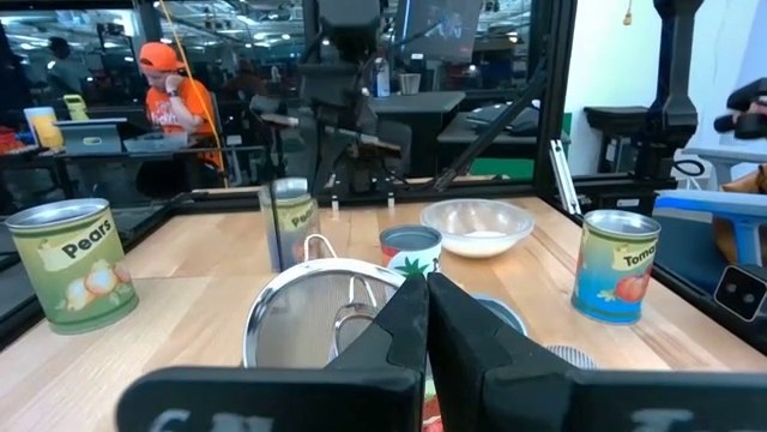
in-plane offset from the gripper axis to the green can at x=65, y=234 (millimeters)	left 263; down 58
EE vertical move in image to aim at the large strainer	down
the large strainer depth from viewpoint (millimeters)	300
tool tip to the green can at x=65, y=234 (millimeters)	324
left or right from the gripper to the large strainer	left
